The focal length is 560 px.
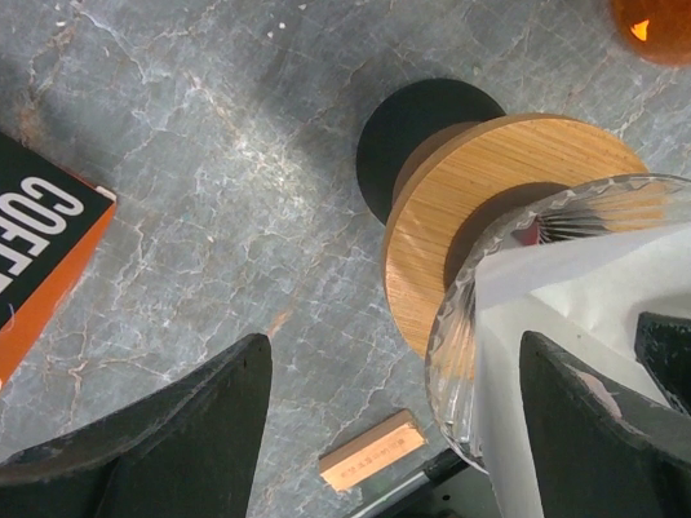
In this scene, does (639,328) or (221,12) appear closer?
(639,328)

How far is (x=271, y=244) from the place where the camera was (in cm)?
33.1

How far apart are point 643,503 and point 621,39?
0.30m

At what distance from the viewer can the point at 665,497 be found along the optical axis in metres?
0.06

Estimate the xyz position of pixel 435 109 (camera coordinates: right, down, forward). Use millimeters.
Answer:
(48, -78, 292)

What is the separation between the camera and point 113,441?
0.08 m

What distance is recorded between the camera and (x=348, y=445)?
39.5 centimetres

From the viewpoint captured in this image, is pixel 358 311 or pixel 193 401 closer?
pixel 193 401

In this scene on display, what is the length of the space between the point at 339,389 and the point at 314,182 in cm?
14.5

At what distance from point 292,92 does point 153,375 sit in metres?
0.20

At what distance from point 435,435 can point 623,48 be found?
28.2 centimetres

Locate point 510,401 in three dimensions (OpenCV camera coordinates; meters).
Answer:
(0.044, 0.038, 0.144)

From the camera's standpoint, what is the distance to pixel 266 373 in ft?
0.48

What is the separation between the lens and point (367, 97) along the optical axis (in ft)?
0.99

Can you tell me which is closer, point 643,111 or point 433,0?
point 433,0

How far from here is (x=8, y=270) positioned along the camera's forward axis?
0.737 ft

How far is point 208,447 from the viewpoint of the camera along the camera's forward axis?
101mm
